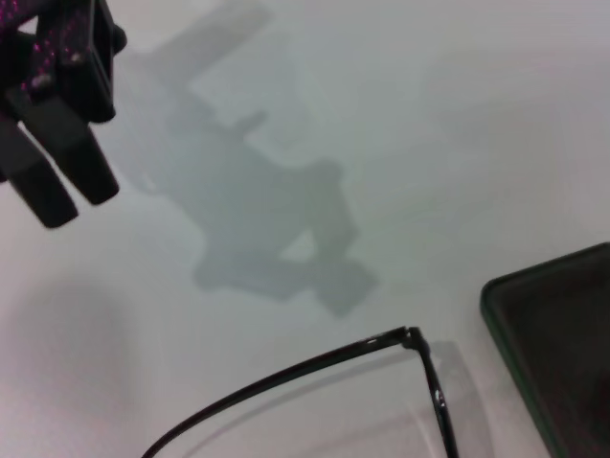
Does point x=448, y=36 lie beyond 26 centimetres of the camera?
yes
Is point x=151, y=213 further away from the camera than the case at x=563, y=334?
yes
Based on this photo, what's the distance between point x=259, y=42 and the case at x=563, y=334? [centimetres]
approximately 24.8 centimetres
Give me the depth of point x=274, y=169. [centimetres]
approximately 31.8 centimetres
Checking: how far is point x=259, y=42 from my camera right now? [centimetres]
approximately 37.2 centimetres
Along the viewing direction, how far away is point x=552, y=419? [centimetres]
approximately 23.0 centimetres
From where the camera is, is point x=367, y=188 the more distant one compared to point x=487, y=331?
yes
